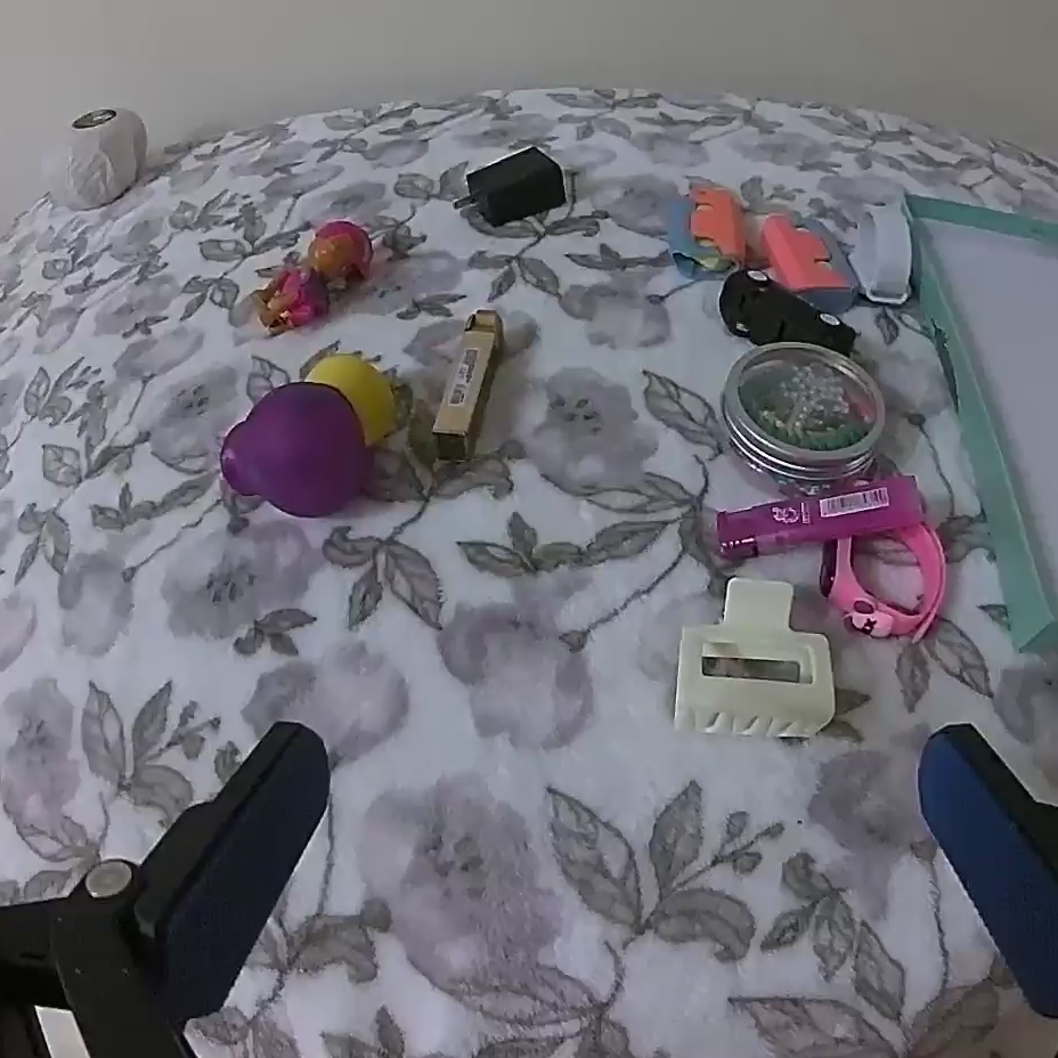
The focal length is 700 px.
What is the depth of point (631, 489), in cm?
29.5
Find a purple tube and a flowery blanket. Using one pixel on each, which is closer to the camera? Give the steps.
Purple tube: at (885, 504), depth ~ 24.9 cm
Flowery blanket: at (555, 921), depth ~ 20.2 cm
Depths: 20.2 < 24.9
Closer: flowery blanket
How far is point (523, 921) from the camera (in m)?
0.20
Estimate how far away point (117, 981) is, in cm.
4.6
